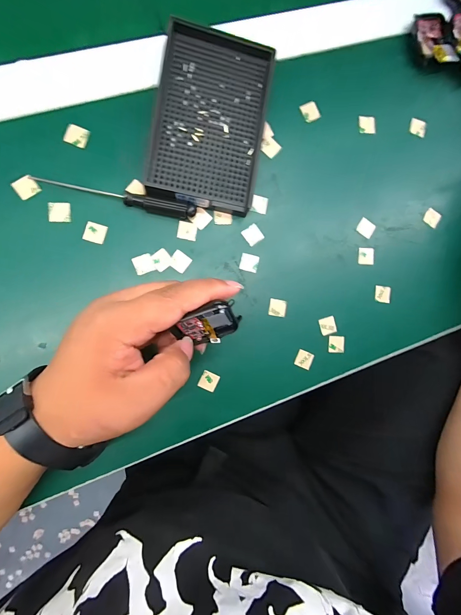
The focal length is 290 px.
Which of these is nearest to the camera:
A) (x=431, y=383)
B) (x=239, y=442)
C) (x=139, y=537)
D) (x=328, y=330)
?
(x=139, y=537)

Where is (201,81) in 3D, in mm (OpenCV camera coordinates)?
(-24, -188, 243)

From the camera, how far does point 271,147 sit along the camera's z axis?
0.877ft

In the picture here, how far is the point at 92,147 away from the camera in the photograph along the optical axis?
0.243m

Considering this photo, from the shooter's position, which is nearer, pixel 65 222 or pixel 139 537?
pixel 139 537

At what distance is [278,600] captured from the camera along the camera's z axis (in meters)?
0.198

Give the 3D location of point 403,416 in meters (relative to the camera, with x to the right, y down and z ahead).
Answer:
(0.195, 0.122, 0.326)

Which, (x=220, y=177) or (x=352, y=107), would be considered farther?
(x=352, y=107)

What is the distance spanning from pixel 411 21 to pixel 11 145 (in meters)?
0.384

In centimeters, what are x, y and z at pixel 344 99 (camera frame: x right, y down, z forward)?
(10.9, -19.8, 27.8)

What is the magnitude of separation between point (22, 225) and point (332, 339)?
0.287 metres

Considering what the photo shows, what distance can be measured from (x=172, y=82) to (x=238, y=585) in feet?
1.289

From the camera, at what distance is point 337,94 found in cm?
27.6

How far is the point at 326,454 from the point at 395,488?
7.6 centimetres

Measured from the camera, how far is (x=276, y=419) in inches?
14.91

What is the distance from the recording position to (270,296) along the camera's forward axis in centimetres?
26.9

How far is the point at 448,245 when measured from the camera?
299 millimetres

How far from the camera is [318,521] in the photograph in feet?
1.098

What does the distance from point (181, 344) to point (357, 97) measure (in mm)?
288

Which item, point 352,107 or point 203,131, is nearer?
point 203,131

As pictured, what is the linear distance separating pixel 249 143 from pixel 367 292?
0.579ft

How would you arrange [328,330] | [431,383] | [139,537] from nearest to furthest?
[139,537]
[328,330]
[431,383]

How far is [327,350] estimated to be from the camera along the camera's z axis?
27.9 centimetres
